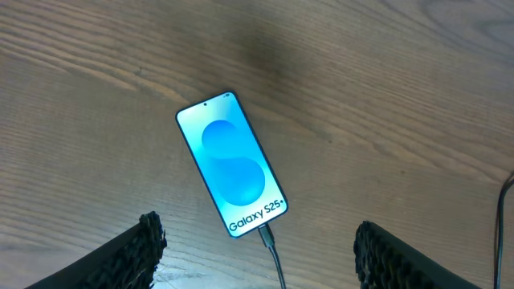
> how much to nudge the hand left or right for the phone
Left: 29 millimetres.
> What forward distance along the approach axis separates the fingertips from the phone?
~189 millimetres.
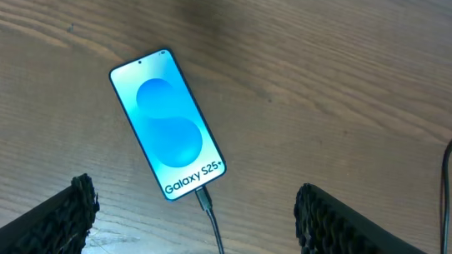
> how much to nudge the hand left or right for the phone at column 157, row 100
Left: 43 millimetres.
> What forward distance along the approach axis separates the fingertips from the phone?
~202 millimetres.
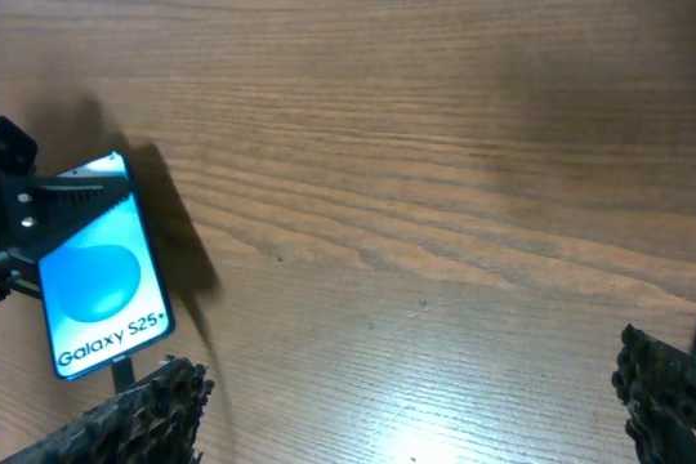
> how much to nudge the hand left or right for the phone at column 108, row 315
Left: 188 millimetres.
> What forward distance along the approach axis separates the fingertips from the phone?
~151 millimetres.
